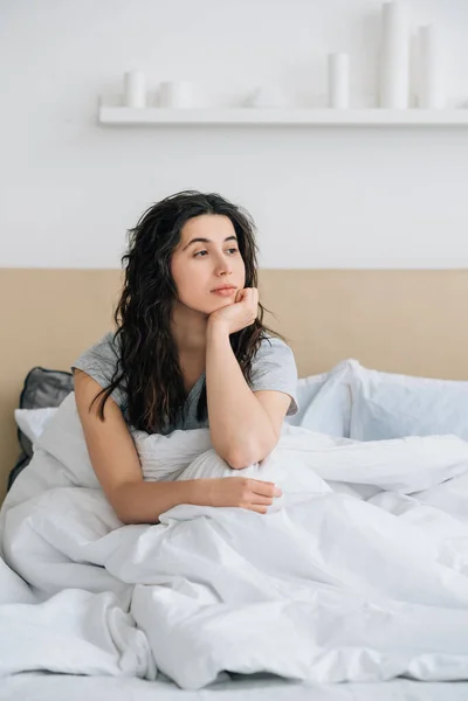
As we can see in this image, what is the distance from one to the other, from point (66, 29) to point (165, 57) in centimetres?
31

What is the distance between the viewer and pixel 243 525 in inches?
63.5

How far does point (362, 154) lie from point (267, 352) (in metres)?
1.05

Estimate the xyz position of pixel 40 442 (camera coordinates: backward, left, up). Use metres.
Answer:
(-2.19, 0.45, -0.21)

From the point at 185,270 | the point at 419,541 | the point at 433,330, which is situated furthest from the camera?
the point at 433,330

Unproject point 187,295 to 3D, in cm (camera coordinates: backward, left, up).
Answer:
(-201, 10, 12)

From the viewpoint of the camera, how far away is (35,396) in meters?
2.63

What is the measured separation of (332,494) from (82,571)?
18.9 inches

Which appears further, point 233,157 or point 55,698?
point 233,157

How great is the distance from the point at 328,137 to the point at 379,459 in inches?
48.5

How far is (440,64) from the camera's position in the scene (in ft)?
9.27

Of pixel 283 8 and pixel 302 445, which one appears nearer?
pixel 302 445

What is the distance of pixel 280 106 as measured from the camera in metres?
2.82

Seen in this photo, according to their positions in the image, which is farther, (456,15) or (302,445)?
(456,15)

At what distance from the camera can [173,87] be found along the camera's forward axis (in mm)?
2805

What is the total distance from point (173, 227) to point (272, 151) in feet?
3.23

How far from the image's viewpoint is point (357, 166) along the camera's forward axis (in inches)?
114

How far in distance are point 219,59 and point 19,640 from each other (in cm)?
201

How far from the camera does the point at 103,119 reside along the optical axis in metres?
2.79

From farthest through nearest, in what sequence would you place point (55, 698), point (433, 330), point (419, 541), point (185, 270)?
1. point (433, 330)
2. point (185, 270)
3. point (419, 541)
4. point (55, 698)

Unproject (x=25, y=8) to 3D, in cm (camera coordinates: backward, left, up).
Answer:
(-287, 63, 103)

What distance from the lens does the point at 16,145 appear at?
2.88 metres

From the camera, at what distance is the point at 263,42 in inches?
114
